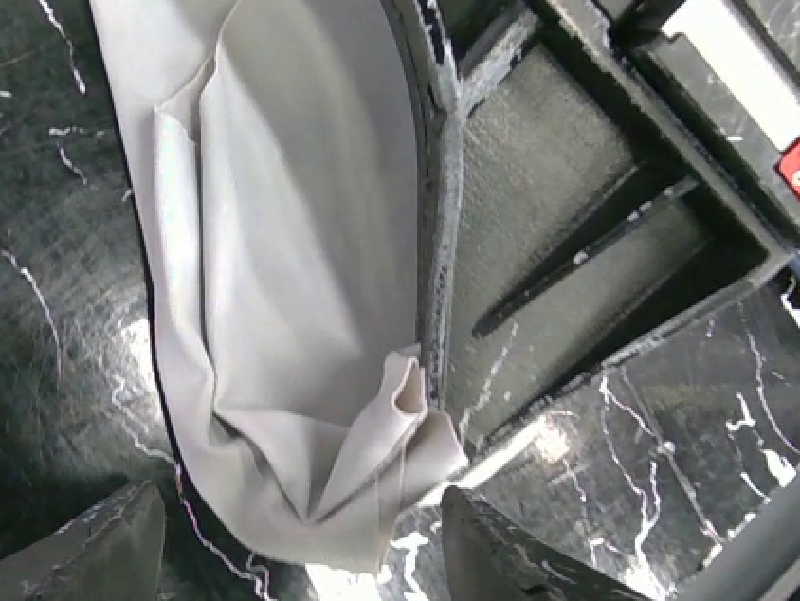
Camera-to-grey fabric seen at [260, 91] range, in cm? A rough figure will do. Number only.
17
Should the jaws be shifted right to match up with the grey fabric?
no
